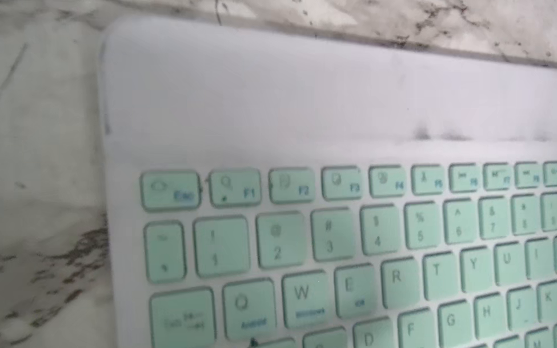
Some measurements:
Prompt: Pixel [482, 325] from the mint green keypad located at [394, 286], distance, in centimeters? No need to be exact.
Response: Approx. 4 centimeters.

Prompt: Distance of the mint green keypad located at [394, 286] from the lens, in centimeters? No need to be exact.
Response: Approx. 11 centimeters.

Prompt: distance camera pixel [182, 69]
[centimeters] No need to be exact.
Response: Approx. 10 centimeters.

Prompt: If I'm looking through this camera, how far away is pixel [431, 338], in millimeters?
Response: Approx. 116 millimeters.

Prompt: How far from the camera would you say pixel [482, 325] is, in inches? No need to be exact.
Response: Approx. 5 inches.

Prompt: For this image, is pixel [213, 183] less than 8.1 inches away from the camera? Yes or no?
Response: Yes.

